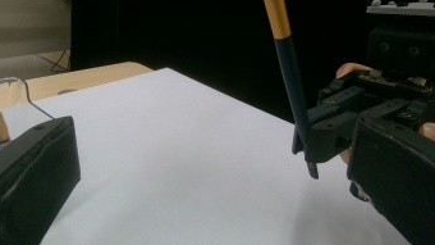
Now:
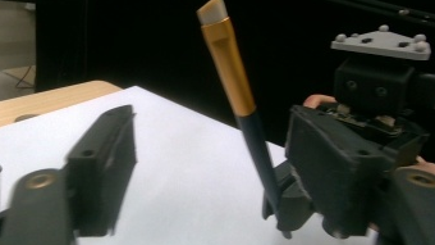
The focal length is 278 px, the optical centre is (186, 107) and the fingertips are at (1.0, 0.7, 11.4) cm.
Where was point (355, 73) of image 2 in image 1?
[388, 34]
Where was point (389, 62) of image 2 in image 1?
[424, 23]
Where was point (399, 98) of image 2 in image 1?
[432, 57]
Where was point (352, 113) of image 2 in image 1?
[384, 76]
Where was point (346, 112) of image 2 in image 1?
[377, 75]
